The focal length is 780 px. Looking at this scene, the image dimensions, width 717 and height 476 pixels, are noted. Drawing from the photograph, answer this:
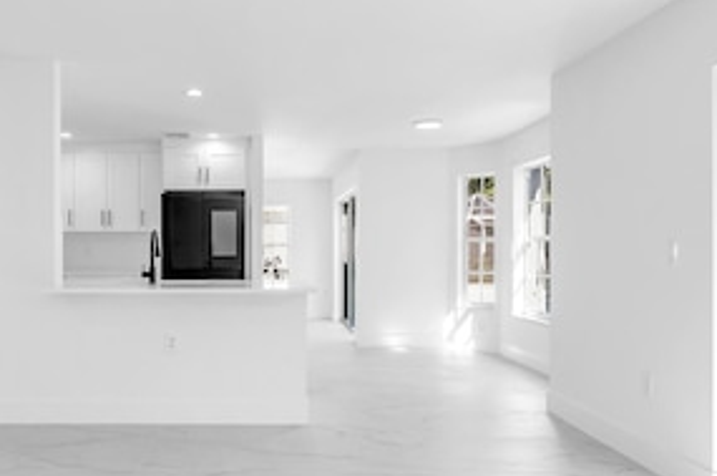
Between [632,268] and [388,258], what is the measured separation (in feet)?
15.8

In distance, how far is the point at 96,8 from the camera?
151 inches

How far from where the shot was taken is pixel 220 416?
16.5 ft

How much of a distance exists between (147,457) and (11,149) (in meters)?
2.16

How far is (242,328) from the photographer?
510 cm

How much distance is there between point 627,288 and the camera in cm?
450

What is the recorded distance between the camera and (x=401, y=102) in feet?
20.8

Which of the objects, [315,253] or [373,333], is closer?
[373,333]

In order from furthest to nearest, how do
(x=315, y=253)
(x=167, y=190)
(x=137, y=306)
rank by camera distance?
1. (x=315, y=253)
2. (x=167, y=190)
3. (x=137, y=306)

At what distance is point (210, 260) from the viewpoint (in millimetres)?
7766

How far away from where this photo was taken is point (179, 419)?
4.99 meters

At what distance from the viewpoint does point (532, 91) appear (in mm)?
6143

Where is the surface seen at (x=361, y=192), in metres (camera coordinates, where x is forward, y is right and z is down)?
(9.07, -0.01, -0.51)

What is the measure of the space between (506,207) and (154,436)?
16.5 ft

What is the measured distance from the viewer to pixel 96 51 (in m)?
4.64

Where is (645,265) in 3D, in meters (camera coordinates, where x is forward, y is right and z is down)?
(4.32, 1.47, 0.15)

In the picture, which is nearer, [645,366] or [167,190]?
[645,366]

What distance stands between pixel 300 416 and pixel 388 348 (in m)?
3.92

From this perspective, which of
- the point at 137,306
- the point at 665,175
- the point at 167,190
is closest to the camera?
the point at 665,175

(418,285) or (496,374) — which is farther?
(418,285)

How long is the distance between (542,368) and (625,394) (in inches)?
120

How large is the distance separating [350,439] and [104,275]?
4.60 m

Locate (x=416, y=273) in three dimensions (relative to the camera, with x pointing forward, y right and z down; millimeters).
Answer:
(9168, 625, 413)
